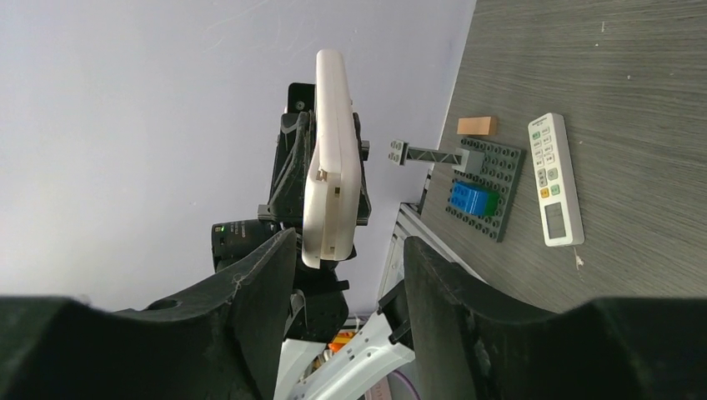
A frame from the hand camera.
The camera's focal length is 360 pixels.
What is the length of the remote at its widest or tallest, whichever is longer?
14.7 centimetres

How far into the scene is the tan block, counting from the camera?
52.2 centimetres

